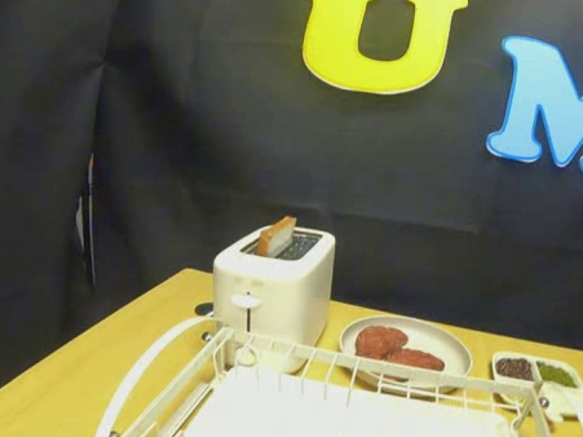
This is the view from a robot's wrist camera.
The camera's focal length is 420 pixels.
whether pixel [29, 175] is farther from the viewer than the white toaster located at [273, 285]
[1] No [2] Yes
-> [2]
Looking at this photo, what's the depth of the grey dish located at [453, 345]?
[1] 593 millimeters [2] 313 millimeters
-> [1]
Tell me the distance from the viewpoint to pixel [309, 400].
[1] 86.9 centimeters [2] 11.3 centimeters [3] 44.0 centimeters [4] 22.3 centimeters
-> [3]
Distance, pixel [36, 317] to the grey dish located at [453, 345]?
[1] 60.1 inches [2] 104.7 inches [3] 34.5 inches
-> [3]
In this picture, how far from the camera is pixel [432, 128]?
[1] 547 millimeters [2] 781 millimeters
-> [2]
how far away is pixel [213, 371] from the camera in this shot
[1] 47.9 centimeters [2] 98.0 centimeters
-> [1]
